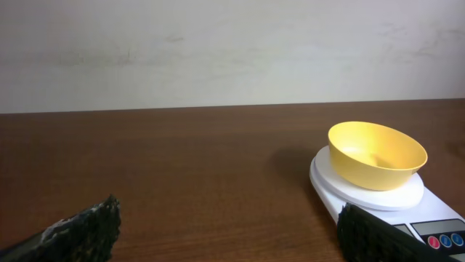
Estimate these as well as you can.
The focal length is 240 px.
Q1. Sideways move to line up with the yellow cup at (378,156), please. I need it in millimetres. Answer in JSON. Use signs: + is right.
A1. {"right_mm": 224}

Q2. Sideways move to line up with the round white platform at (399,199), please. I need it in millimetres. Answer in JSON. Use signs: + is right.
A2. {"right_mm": 211}

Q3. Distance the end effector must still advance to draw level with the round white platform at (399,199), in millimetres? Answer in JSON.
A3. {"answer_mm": 156}

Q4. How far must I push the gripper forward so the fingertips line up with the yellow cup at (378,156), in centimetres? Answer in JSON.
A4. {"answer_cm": 23.5}

